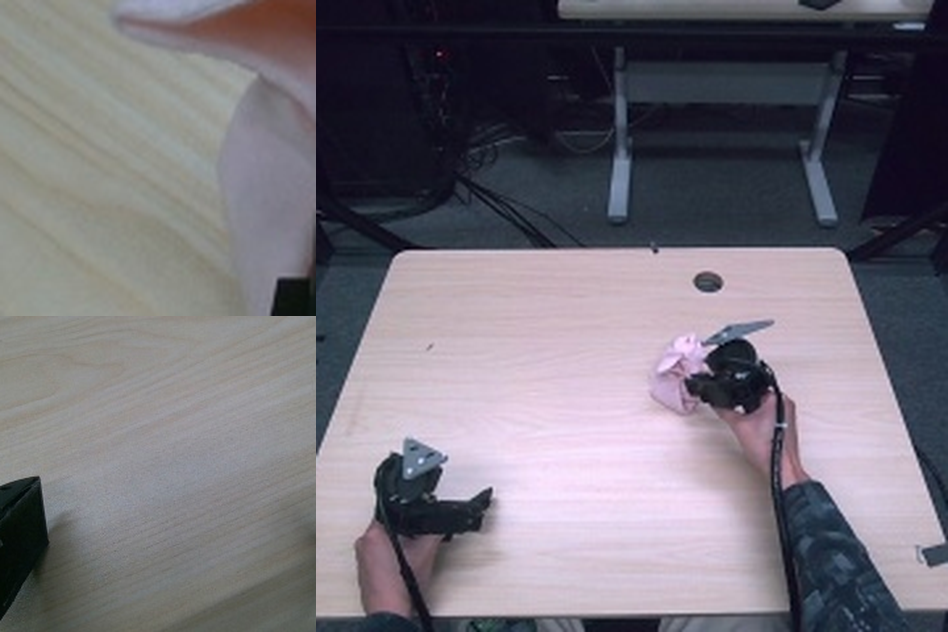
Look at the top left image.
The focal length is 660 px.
Question: depth check: point 164,224 beyond point 37,70?
Options: Yes | No
Answer: No

Question: How far is point 1,209 from where the picture was taken?
Options: 0.105 m | 0.179 m
Answer: 0.179 m

Question: Tell me how far into the scene point 28,251 sits, measured from the camera.
Options: 0.368 m | 0.078 m | 0.170 m
Answer: 0.170 m

Question: Estimate how far from the lens point 13,176 is.
Options: 0.096 m | 0.350 m | 0.183 m
Answer: 0.183 m

